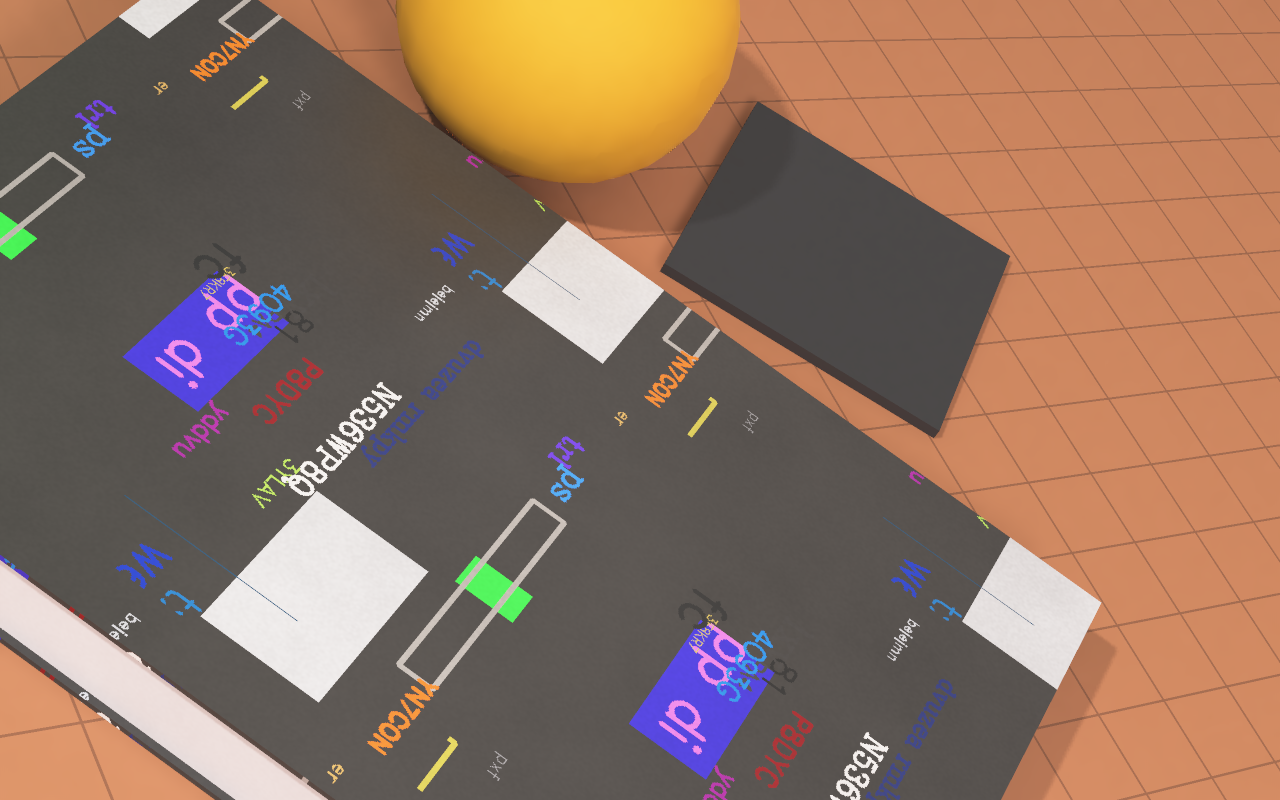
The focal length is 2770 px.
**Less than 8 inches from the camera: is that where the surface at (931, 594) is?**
nope

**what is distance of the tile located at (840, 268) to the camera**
21.9 inches

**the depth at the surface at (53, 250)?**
17.7 inches

